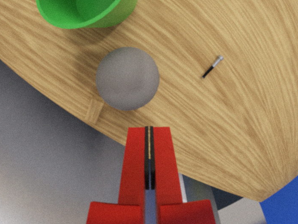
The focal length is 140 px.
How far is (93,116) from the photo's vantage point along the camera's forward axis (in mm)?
191

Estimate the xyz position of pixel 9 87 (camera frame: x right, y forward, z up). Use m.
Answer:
(-0.645, 0.425, 0.114)

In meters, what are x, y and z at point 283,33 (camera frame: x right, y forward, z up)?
(0.214, 0.129, 0.125)

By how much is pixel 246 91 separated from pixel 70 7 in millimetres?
263

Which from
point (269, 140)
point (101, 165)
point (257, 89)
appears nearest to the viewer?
point (257, 89)

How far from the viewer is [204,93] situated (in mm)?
191

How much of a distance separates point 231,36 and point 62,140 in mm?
626

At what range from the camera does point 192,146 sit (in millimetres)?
249

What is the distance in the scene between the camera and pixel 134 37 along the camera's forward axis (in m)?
0.15

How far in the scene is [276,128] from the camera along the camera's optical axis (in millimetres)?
236

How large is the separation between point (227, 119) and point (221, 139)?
4.7 cm

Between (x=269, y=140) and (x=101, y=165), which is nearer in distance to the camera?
(x=269, y=140)

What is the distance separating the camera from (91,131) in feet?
2.16

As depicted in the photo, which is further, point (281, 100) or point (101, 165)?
point (101, 165)

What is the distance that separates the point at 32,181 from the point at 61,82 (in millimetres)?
387

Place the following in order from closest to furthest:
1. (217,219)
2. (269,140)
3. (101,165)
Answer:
(269,140) → (101,165) → (217,219)

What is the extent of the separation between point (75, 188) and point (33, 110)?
1.228ft

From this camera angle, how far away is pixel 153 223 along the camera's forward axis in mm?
496

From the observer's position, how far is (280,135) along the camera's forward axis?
251mm

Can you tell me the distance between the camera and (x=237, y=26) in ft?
0.45

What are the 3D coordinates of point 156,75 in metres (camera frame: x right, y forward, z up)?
(0.007, 0.128, 0.033)

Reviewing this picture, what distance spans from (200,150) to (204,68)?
15.8 cm
